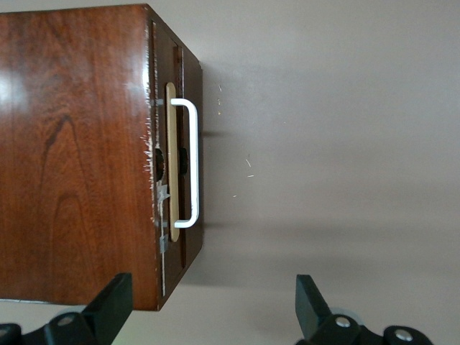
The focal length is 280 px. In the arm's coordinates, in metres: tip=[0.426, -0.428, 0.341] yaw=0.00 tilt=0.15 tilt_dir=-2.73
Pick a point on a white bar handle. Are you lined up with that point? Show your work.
White bar handle: at (181, 224)
Where the gripper would land: (252, 181)
Offset right in the picture ~ -0.082 m
Offset up in the picture ~ -0.029 m
Picture right, in the arm's axes = (cos(yaw), sin(yaw)) = (cos(0.00), sin(0.00)) = (1.000, 0.000)
Picture up, in the arm's axes = (-sin(yaw), cos(yaw)) = (0.000, 1.000)
Move = offset right * picture right + offset up * picture up = -0.082 * (1.000, 0.000) + (-0.029) * (0.000, 1.000) = (-0.082, -0.029) m
Target = tip + move = (0.426, -0.428) + (-0.082, -0.029) = (0.344, -0.457) m
Length of the move = sqrt((-0.082)**2 + (-0.029)**2) = 0.087 m
Lined up (within 0.02 m)? 0.087 >= 0.02, so no
